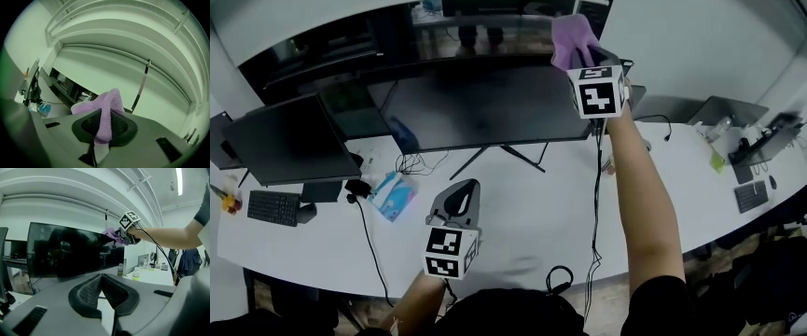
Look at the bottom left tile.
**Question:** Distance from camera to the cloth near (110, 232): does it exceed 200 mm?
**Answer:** Yes

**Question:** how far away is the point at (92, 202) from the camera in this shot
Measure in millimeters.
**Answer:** 653 mm

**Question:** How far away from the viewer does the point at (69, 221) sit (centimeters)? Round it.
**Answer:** 58 cm

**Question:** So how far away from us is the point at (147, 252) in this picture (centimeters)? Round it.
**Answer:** 188 cm

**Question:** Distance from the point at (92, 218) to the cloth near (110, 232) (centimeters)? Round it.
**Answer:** 55 cm

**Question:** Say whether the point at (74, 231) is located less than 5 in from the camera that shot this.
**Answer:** No

